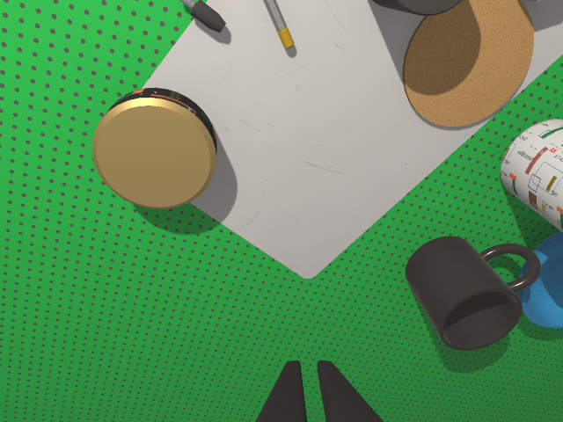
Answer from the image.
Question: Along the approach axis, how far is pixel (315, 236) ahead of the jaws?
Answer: It's 26.1 cm.

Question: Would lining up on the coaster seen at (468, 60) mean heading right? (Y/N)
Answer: Y.

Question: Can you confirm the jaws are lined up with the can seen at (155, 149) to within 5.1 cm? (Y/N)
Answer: N.

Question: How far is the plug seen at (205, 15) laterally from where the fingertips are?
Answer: Just about 5.5 cm to the left.

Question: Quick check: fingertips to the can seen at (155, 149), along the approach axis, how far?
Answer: 17.8 cm or so.

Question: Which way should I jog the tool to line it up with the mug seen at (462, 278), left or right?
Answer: I'd say right.

